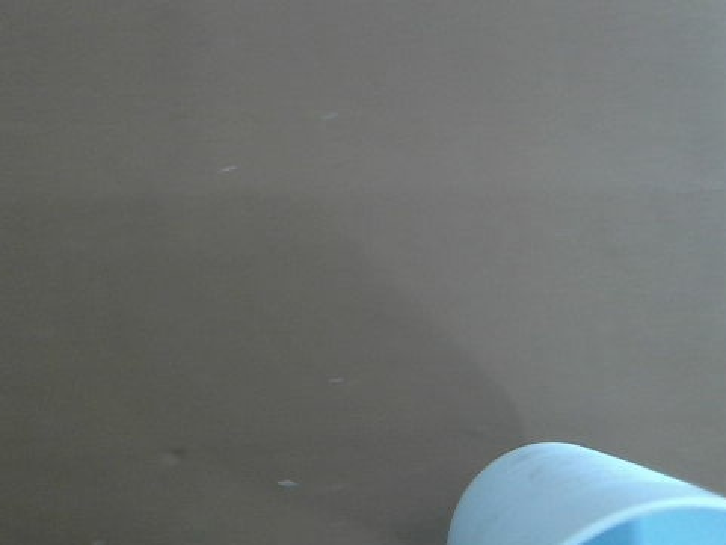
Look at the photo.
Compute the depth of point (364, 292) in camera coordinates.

22.2 cm

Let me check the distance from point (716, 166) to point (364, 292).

12.5 cm

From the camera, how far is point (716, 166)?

22.8 cm

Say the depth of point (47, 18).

21.0 cm

